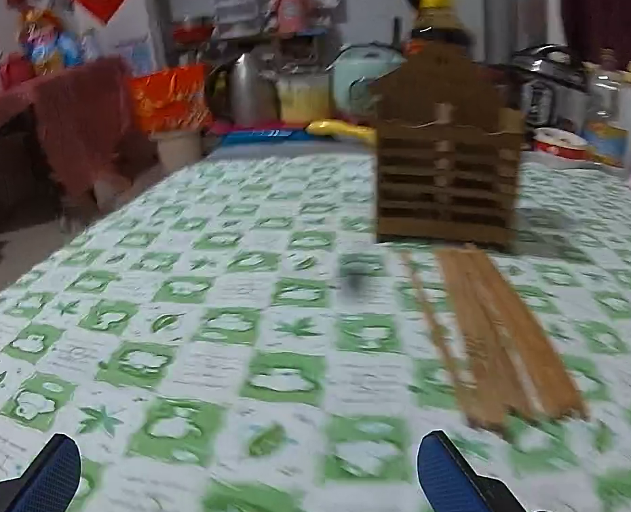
If I'm looking through this camera, how far away is the holder at (445, 178)?
Answer:
Its depth is about 37.7 cm.
Estimate how far from the lens the chopsticks at (486, 340) is.
Answer:
About 25.9 cm.
If you measured straight from the holder at (445, 178) to the point at (115, 435) with a ruler, what would you get?
Answer:
My estimate is 34.1 cm.
What distance is the point at (233, 477) from the camera at?
Answer:
Roughly 16.2 cm.
depth of the point at (115, 435)
Answer:
17.8 cm.
How far do you reckon the point at (112, 93) is from the chopsticks at (486, 340)?
Answer:
Approximately 217.2 cm.
Is the point at (112, 93) less than 320 cm out from the lens?
Answer:
Yes
Does the camera see the point at (195, 222) from a shorter distance than the point at (450, 319)?
Answer:
No
